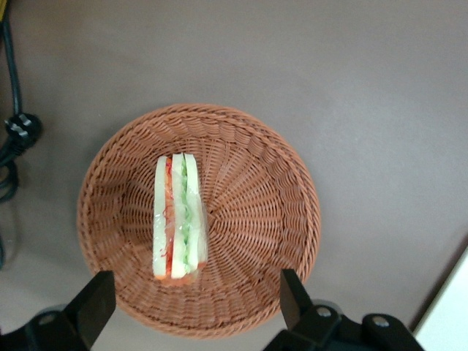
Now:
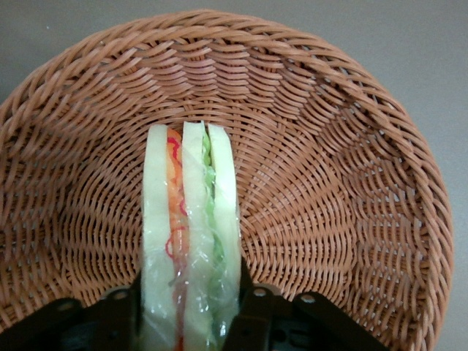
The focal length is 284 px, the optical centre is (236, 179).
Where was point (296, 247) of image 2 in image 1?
[246, 210]
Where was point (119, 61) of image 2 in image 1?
[140, 133]
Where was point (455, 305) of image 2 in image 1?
[348, 231]
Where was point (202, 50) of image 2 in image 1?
[177, 121]
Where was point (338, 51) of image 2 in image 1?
[240, 112]
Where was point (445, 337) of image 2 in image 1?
[346, 250]
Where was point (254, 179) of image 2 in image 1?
[218, 177]
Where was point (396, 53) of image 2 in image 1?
[287, 94]
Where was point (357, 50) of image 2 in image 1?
[265, 96]
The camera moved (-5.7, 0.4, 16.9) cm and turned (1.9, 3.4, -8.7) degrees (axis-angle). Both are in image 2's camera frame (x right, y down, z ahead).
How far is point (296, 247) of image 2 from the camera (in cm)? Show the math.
Match in image 1: (246, 210)
Lens distortion: small
Corrected for the turn = (246, 210) rotated by (-1.9, -3.4, 8.7) degrees = (224, 219)
Parallax in x = 224 − 296 = -72 px
Pixels from centre = 224 − 236 = -12 px
Depth = (focal length × move right − pixels from centre × move ahead) ÷ parallax = (284 × (-5.7) − (-12) × 16.9) ÷ (-72) = (-1618.8 − (-202.8)) ÷ (-72) = -1416 ÷ (-72) = 19.7 cm
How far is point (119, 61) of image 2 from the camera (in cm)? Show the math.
Match in image 1: (140, 133)
Lens distortion: small
Corrected for the turn = (140, 133) rotated by (-1.9, -3.4, 8.7) degrees = (129, 126)
Parallax in y = 126 − 61 = 65 px
Pixels from centre = 126 − 179 = -53 px
Depth = (focal length × move down − pixels from centre × move ahead) ÷ parallax = (284 × 0.4 − (-53) × 16.9) ÷ 65 = (113.6 − (-895.7)) ÷ 65 = 1009.3 ÷ 65 = 15.5 cm
